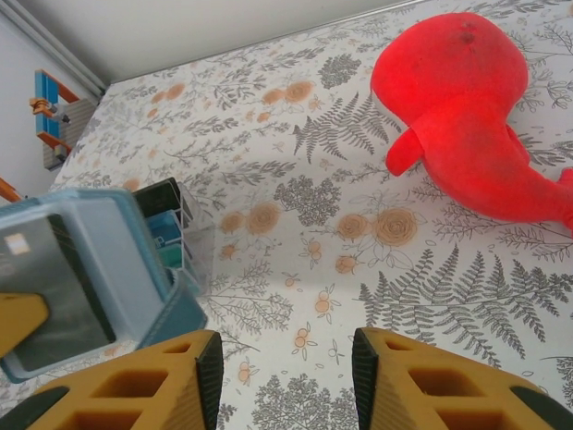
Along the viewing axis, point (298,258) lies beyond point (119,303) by six inches.
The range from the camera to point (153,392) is three inches.
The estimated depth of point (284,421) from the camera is twelve inches.
